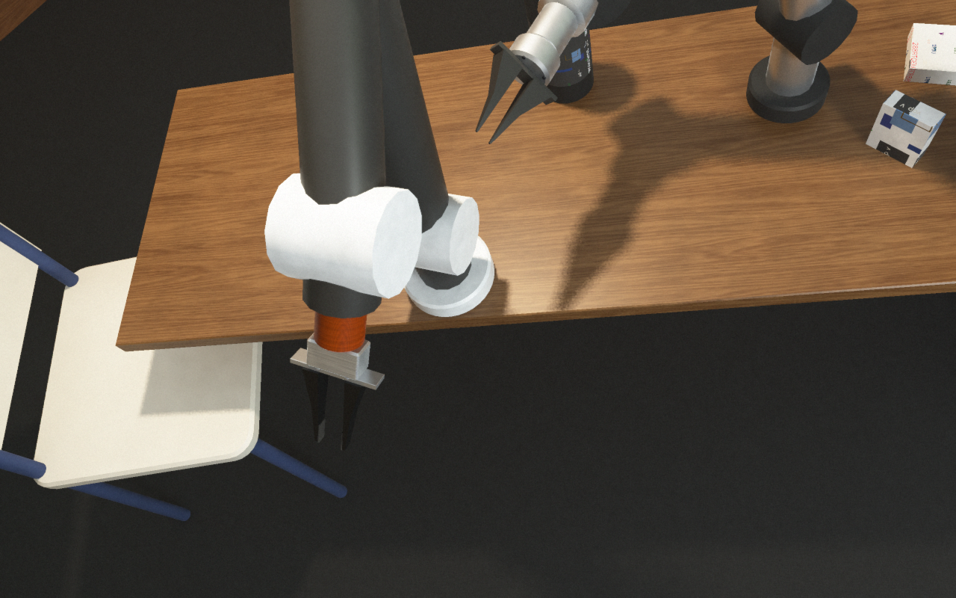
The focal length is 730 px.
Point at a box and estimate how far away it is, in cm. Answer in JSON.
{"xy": [904, 128], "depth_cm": 96.8}
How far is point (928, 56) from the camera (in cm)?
104.9
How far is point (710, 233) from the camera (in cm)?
103.0
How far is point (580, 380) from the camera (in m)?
1.632
